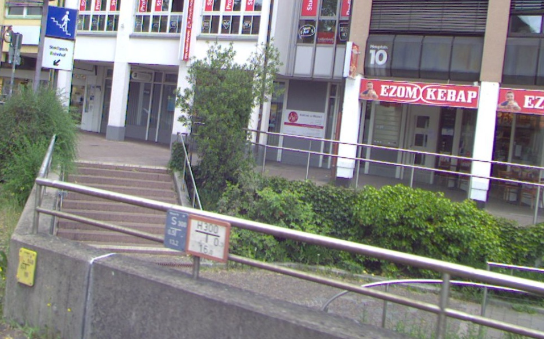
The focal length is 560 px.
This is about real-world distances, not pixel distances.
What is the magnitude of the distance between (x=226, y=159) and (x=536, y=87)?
7704 mm

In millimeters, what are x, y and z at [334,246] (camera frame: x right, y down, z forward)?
(1397, 1674, 13145)

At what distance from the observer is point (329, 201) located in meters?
13.1

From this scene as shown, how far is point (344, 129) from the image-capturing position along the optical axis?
50.5 feet

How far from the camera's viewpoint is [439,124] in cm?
1944

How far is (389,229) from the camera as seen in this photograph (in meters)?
12.0

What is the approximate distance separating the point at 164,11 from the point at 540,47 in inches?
602

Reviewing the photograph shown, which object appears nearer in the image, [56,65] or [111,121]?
[56,65]

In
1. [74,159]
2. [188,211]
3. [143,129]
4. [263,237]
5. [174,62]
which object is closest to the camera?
[74,159]

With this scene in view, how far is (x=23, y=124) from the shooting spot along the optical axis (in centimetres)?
776

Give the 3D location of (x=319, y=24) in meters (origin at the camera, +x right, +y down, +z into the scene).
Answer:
(1.64, -4.91, 19.63)

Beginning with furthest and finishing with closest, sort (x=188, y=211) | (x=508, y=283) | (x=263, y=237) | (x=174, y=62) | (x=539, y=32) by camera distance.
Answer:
(x=174, y=62)
(x=539, y=32)
(x=188, y=211)
(x=263, y=237)
(x=508, y=283)

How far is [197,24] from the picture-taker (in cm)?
2012

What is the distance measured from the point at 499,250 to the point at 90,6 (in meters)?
19.5

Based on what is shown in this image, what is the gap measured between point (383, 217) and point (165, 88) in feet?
48.2

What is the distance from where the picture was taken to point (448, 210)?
11.8 m

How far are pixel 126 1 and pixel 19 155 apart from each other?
15.3 m

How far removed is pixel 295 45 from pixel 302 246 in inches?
362

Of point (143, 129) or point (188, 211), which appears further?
point (143, 129)

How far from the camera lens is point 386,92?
587 inches

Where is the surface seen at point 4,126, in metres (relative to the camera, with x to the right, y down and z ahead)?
(-3.90, -0.59, 7.81)

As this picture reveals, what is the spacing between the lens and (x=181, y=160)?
50.2ft

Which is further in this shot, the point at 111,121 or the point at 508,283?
the point at 111,121
